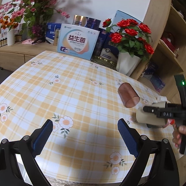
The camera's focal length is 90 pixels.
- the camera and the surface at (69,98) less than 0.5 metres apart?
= Yes.
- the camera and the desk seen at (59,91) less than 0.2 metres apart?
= No.
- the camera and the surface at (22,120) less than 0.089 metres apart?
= No.
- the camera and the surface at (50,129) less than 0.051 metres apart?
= No.
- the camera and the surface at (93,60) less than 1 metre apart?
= Yes.
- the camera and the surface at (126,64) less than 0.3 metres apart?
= No.
